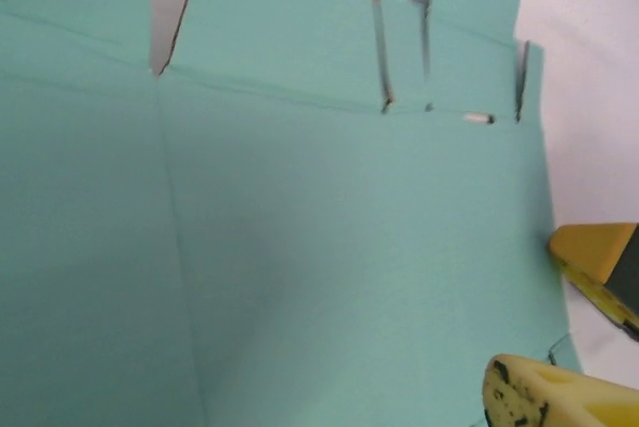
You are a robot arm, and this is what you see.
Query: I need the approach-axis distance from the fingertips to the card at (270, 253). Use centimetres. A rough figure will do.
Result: Looks like 5 centimeters.
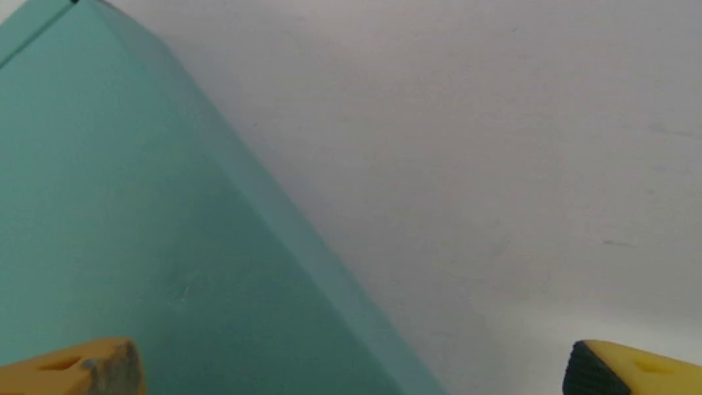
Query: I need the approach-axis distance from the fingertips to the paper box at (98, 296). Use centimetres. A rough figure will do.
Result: Looks like 2 centimeters.
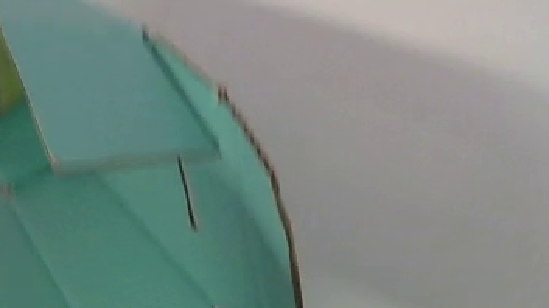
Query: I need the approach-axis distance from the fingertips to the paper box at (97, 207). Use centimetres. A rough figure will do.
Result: Looks like 17 centimeters.
